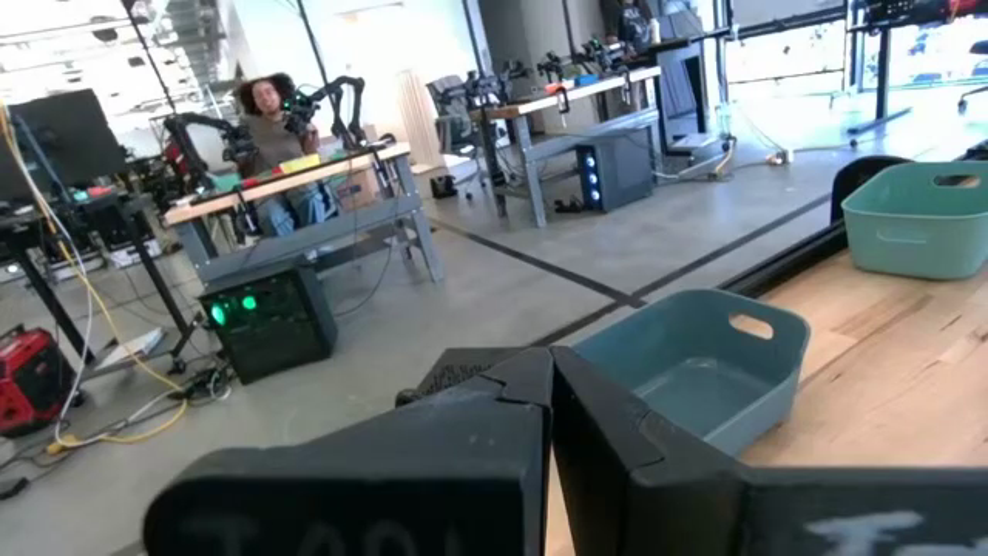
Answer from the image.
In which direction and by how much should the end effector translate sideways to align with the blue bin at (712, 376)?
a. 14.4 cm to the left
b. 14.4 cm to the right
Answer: b. 14.4 cm to the right
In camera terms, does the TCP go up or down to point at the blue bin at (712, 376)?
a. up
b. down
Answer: b. down
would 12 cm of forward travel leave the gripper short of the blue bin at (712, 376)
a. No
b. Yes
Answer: b. Yes
